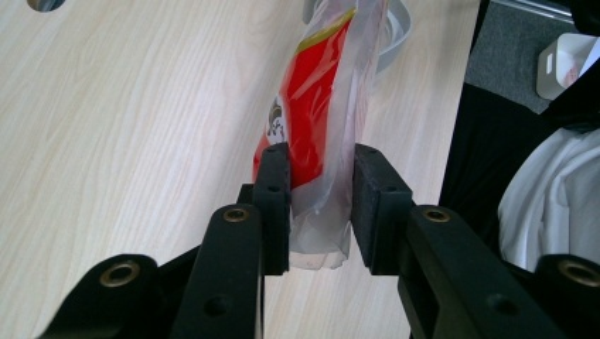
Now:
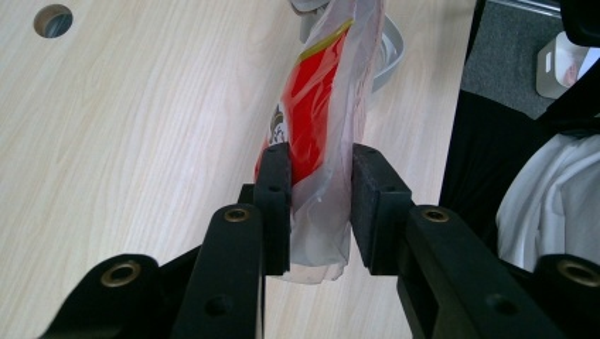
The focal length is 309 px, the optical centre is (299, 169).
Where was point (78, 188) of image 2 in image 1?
[68, 166]
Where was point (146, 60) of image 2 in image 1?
[143, 37]
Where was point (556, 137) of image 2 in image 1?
[559, 131]
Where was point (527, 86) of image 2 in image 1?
[527, 88]
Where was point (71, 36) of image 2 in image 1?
[65, 10]
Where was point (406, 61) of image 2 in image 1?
[411, 47]
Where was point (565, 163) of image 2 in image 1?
[569, 155]
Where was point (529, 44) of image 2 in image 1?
[531, 45]
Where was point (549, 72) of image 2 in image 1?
[550, 74]
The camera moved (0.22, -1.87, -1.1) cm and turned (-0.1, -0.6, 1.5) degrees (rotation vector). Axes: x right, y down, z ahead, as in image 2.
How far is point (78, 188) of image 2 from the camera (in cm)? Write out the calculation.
Match in image 1: (68, 166)
Lens distortion: small
Corrected for the turn = (68, 166) rotated by (0.1, 0.6, -1.5) degrees = (73, 171)
Disparity in y = 171 - 188 = -17 px
Pixels from centre = 171 - 169 = 2 px
Depth = (focal length * move down - pixels from centre * move ahead) / disparity = (309 * (-1.87) - 2 * (-1.1)) / (-17) = (-577.83 - (-2.2)) / (-17) = -575.63 / (-17) = 33.9 cm
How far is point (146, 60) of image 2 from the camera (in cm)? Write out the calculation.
Match in image 1: (143, 37)
Lens distortion: small
Corrected for the turn = (143, 37) rotated by (0.1, 0.6, -1.5) degrees = (144, 41)
Disparity in y = 41 - 60 = -19 px
Pixels from centre = 41 - 169 = -128 px
Depth = (focal length * move down - pixels from centre * move ahead) / disparity = (309 * (-1.87) - (-128) * (-1.1)) / (-19) = (-577.83 - 140.8) / (-19) = -718.63 / (-19) = 37.8 cm
